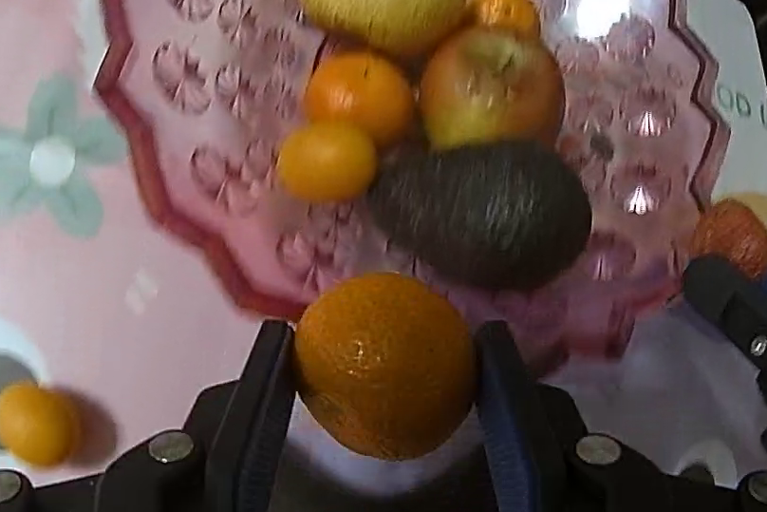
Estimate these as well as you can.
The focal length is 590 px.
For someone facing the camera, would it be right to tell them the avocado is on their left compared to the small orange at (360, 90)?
yes
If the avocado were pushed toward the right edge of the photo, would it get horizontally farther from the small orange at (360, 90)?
yes
